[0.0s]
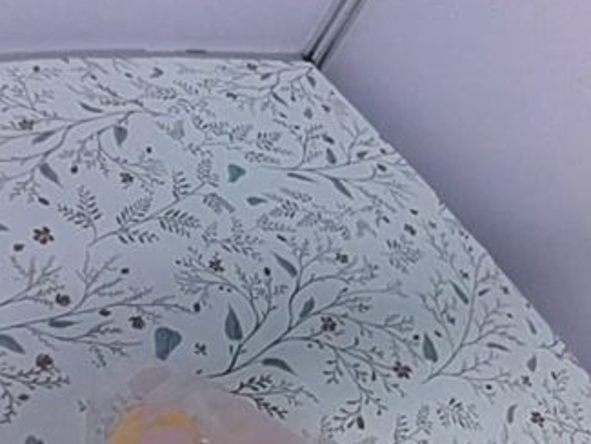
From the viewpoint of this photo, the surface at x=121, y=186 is 52.0 cm away.
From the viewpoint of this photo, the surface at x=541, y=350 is 64.1 cm away.
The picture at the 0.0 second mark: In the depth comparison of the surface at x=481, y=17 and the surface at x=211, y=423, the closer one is the surface at x=211, y=423.
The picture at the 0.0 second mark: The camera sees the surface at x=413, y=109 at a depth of 84.5 cm.
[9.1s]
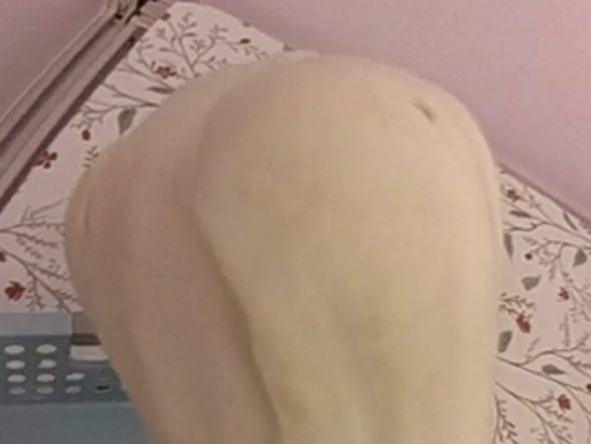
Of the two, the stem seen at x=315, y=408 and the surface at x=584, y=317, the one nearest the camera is the stem seen at x=315, y=408.
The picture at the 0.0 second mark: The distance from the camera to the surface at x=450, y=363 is 55.3 cm.
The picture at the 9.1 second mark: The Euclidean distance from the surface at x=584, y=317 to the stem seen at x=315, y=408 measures 54.2 cm.
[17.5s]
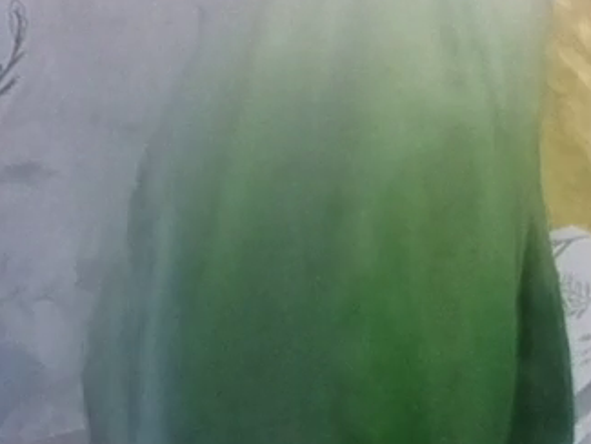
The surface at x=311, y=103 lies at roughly 21.1 cm from the camera.
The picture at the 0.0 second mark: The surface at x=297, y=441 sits 41.8 cm from the camera.
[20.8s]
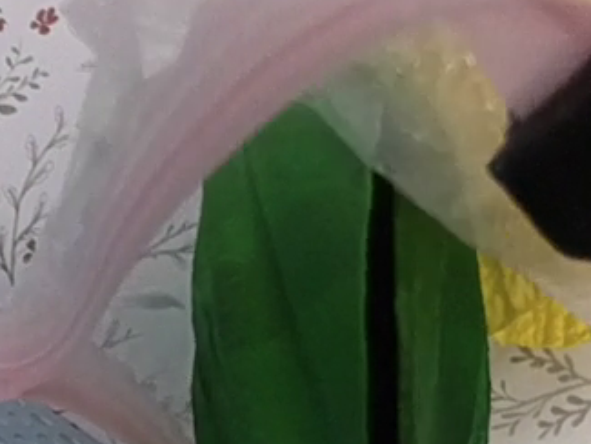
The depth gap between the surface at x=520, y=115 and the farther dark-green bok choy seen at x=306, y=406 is 2.3 cm.
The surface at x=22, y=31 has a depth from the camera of 30.0 cm.
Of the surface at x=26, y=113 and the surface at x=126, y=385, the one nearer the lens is the surface at x=126, y=385.
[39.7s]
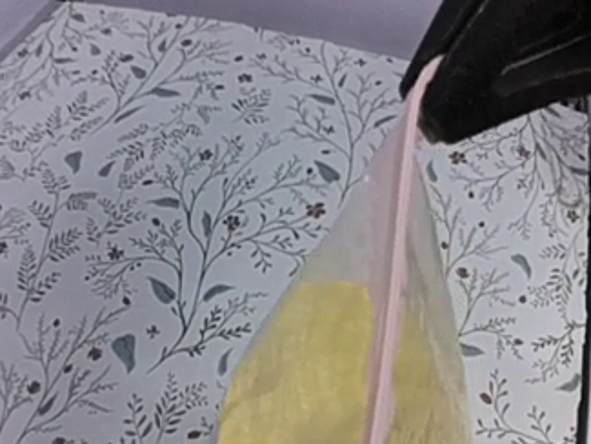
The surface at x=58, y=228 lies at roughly 54.1 cm from the camera.
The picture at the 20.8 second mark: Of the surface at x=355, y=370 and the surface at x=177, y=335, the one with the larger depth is the surface at x=177, y=335.
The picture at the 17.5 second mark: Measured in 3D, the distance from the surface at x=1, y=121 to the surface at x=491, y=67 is 18.0 cm.
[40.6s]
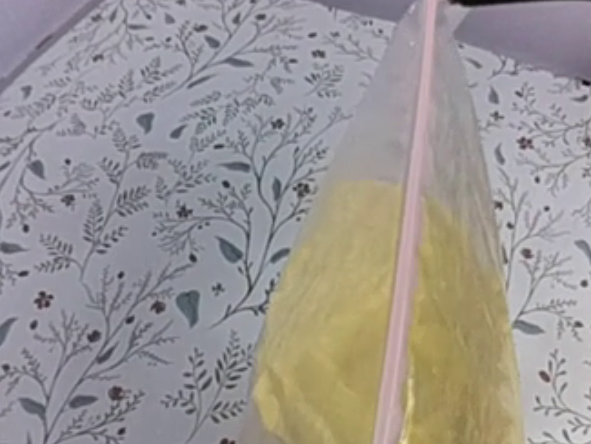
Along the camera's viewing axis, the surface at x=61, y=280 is 49.4 cm out.
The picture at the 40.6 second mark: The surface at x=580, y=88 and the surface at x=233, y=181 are 42.0 cm apart.
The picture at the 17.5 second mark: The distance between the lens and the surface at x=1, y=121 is 20.8 cm.
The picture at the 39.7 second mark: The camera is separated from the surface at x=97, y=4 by 79.2 cm.
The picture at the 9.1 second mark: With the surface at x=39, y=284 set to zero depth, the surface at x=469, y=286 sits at -28.7 cm.
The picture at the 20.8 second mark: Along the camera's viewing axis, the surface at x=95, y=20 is 29.0 cm out.
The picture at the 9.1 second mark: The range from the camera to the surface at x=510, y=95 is 56.1 cm.
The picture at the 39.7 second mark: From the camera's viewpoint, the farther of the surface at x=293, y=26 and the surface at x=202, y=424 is the surface at x=293, y=26.
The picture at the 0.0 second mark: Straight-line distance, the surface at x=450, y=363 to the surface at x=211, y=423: 25.4 cm.
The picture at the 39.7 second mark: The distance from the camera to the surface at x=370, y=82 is 68.3 cm.
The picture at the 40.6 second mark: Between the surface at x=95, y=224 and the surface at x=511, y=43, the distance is 55.1 cm.
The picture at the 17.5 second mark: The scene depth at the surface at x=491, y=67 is 21.7 cm.
